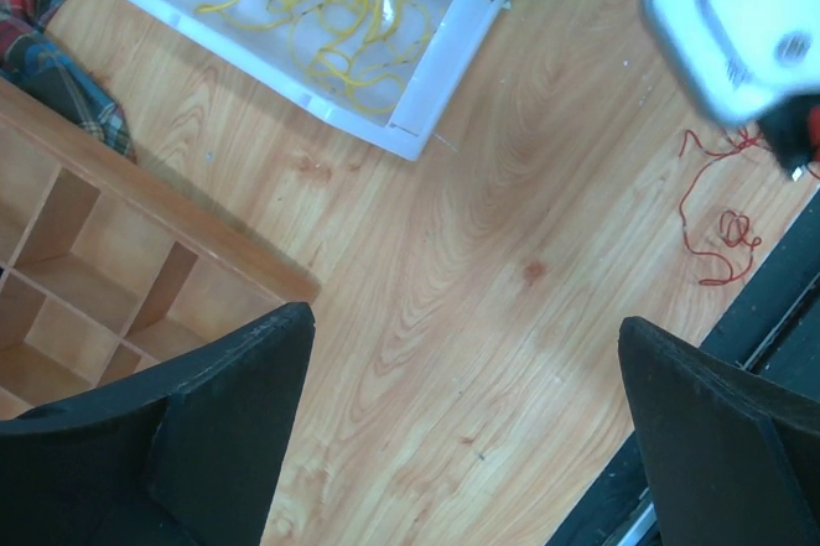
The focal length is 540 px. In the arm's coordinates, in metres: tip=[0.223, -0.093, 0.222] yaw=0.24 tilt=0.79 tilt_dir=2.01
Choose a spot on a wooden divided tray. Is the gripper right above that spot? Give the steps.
Wooden divided tray: at (21, 169)
Going straight down, the gripper lands at: (530, 251)
Offset right in the picture ≈ -0.362 m
Offset up in the picture ≈ 0.051 m
Picture right, in the arm's axes = (cos(yaw), sin(yaw)) = (cos(0.24), sin(0.24)) = (0.971, 0.238)
Picture up, in the arm's axes = (-sin(yaw), cos(yaw)) = (-0.238, 0.971)
Move = offset right × picture right + offset up × picture up = -0.362 × (0.971, 0.238) + 0.051 × (-0.238, 0.971) = (-0.364, -0.037) m
New position = tip + move = (0.223, -0.093) + (-0.364, -0.037) = (-0.141, -0.130) m
Length of the move = √((-0.364)² + (-0.037)²) = 0.366 m
Lined up (within 0.02 m)? 0.366 ≥ 0.02, so no
